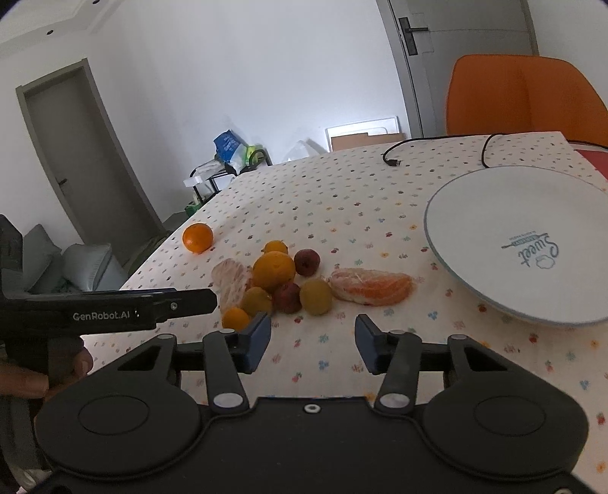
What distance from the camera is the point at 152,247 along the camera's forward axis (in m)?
2.34

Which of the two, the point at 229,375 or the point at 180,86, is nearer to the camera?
the point at 229,375

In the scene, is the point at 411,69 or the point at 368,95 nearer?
the point at 411,69

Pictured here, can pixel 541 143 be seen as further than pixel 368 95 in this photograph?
No

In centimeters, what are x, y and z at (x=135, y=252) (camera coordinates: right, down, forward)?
(-171.9, 0.5, 237.0)

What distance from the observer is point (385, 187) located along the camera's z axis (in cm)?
35.6

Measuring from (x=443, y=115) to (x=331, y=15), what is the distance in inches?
34.19

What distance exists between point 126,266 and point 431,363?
2791mm

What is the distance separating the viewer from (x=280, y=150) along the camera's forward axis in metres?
1.89

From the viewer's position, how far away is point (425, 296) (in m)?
0.20

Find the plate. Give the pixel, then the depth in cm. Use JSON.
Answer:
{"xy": [494, 228], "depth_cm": 22.2}

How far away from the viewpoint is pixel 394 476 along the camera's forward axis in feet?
0.11

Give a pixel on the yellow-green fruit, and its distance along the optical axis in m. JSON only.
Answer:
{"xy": [315, 296], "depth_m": 0.213}

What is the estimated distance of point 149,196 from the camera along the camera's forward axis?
8.027ft

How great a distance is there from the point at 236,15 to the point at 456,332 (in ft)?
6.67

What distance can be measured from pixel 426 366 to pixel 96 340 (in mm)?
382

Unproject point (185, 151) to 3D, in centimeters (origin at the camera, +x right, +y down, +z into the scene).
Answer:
(-106.9, -84.1, 212.2)

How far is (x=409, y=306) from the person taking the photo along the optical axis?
0.652 feet

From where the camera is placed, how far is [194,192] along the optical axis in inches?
81.58
